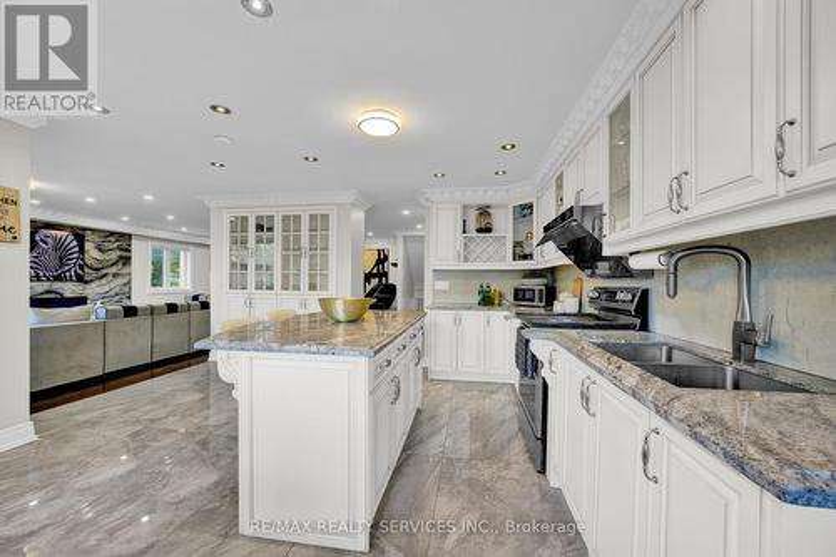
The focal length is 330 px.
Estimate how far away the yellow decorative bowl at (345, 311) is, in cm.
218.6
